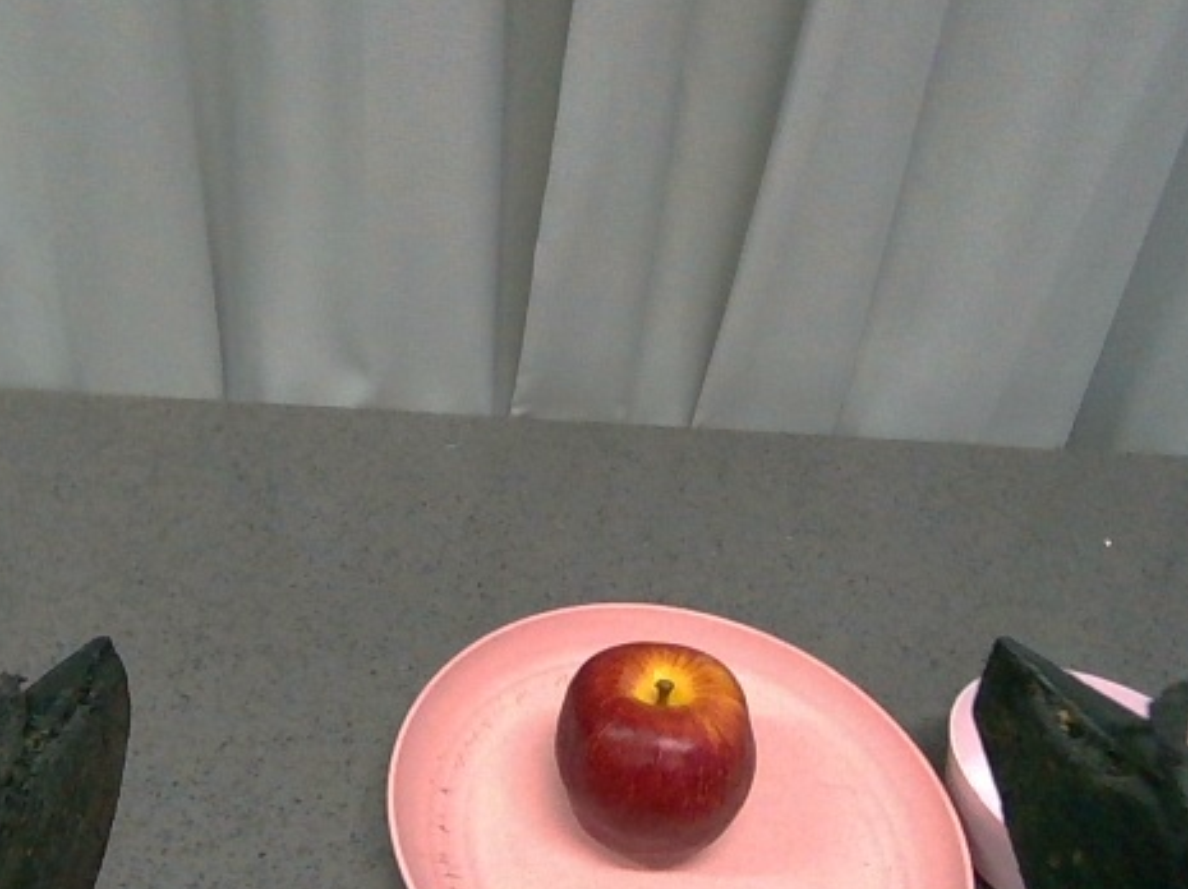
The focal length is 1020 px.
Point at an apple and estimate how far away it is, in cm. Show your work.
Pixel: (657, 744)
Endpoints: (655, 642), (655, 864)
Span in the image = 864 - 642 = 222 px
True span: about 8.4 cm
Distance from the camera = focal length * true span / span in the image = 1020 * 8.4 / 222 = 38.6 cm
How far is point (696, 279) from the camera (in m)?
0.657
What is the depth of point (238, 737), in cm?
45.4
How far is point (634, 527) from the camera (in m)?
0.605
